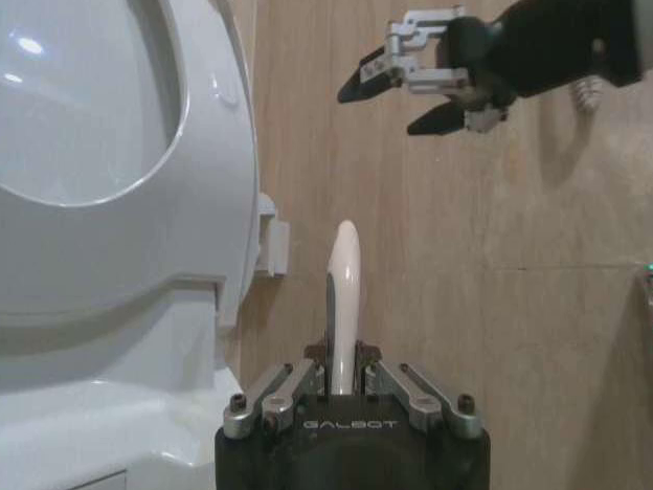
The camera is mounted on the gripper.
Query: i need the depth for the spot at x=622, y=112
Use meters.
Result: 0.428 m
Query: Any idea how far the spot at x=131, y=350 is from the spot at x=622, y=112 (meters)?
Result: 0.608 m
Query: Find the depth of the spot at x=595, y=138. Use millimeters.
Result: 442 mm
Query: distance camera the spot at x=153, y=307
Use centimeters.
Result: 33.7 cm
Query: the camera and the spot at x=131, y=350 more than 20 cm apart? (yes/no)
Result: Yes
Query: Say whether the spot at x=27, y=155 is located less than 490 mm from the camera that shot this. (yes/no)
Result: Yes
